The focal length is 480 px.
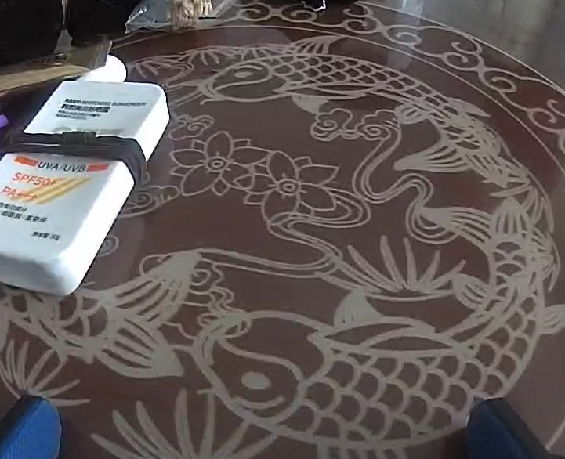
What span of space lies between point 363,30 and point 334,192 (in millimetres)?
124

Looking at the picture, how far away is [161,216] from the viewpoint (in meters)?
0.150

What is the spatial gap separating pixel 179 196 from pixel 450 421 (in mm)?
107

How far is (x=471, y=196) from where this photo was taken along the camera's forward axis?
16.1cm

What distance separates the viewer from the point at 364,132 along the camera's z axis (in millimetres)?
180

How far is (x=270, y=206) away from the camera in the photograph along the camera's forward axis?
15.4 cm

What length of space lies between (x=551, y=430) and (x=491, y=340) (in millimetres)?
32

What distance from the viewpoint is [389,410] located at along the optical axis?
0.112m

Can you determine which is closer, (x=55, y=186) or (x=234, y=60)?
(x=55, y=186)

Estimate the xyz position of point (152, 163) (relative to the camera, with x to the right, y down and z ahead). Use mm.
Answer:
(-46, -24, 166)

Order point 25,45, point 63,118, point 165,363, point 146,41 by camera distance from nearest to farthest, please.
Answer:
point 165,363, point 63,118, point 25,45, point 146,41

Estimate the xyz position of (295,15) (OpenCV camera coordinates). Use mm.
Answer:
(8, -117, 246)

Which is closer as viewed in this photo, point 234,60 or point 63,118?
point 63,118

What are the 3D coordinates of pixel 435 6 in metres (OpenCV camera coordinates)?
(0.096, -0.139, 0.268)

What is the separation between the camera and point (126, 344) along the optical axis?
0.121 meters

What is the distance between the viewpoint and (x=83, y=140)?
143 mm

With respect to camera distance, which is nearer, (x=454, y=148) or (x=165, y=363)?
(x=165, y=363)

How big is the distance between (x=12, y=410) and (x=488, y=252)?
5.59 inches

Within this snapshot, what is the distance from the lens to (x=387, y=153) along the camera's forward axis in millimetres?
173

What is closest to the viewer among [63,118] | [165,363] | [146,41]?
[165,363]

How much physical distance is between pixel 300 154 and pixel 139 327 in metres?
0.083

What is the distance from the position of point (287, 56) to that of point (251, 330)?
140 millimetres

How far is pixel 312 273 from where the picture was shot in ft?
0.453
